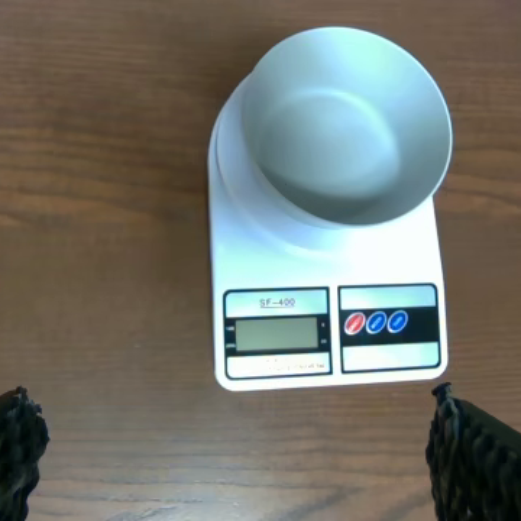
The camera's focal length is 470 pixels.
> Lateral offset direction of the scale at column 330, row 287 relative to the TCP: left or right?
Right
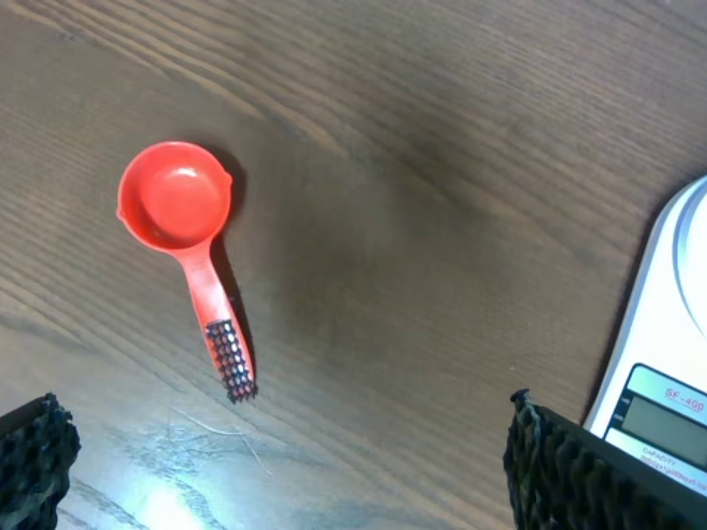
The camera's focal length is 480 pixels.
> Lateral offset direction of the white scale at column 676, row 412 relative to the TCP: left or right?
Right
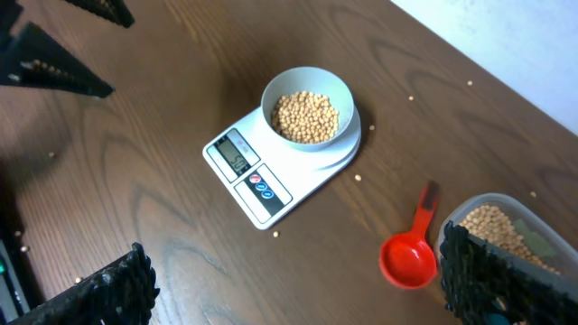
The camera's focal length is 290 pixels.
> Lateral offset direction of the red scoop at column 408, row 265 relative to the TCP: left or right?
Right
